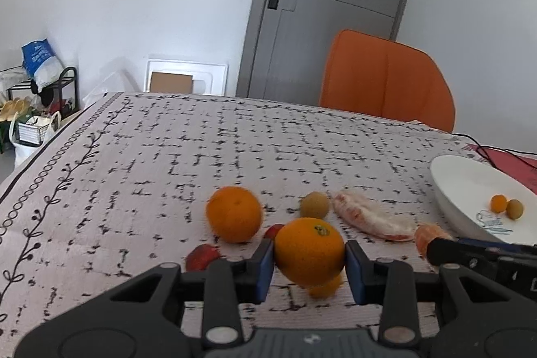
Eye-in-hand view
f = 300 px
[request] Depth check: which is nearer the camera, the white bowl at <466, 185> or the whole orange at <233, 212>?
[reply] the whole orange
[request] Is the whole orange at <233, 212> small enough across to fit a 4 inches opening?
[reply] yes
[request] Give me the range from the camera to the rough tan-brown round fruit at <514, 209>. Round it.
[reply] about 13 inches
